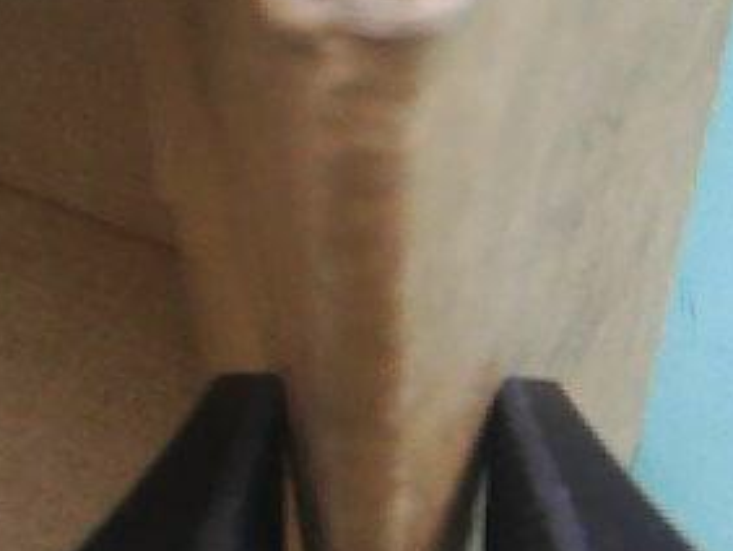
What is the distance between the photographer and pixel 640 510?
9.6cm

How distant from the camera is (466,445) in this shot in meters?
0.110

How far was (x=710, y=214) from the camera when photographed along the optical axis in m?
0.270

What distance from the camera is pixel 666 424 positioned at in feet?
0.824
